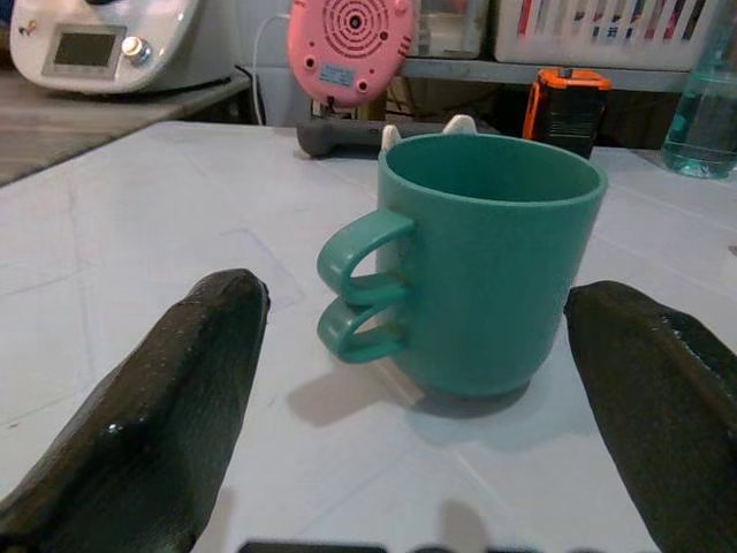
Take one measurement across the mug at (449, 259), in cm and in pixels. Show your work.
True size ≈ 11.2 cm
Edges: (409, 374), (493, 135)
Size in the image = √((493 − 409)² + (374 − 135)²) = 253 px
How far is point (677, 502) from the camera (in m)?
0.067
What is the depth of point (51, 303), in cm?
26.0
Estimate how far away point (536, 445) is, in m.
0.185
